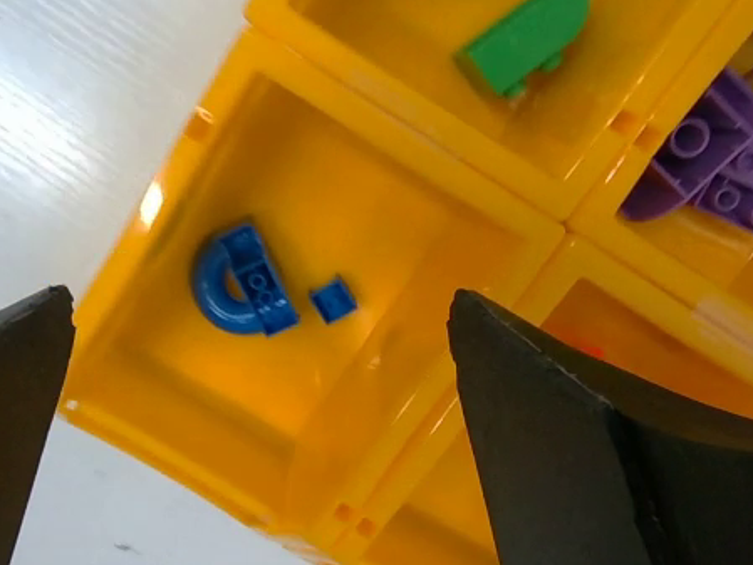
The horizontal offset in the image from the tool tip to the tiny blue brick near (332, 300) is 0.03 meters to the right.
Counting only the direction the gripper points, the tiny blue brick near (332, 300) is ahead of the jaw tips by 0.08 meters.
